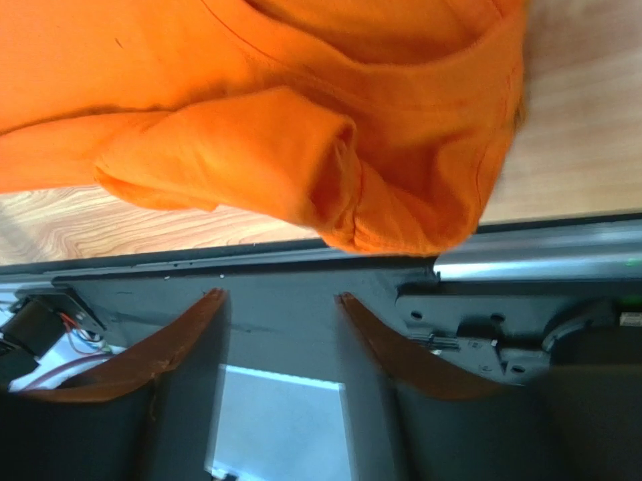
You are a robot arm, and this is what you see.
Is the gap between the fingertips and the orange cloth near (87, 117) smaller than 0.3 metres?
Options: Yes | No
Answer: Yes
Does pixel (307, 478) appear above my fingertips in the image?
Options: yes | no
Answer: no
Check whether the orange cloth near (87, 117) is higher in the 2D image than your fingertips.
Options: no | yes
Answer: yes
